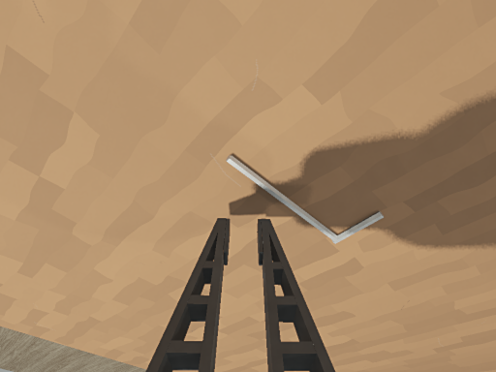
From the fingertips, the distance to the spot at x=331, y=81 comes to 0.074 meters.
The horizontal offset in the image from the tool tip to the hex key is 0.028 meters to the right.
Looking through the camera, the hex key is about 0.125 meters away.
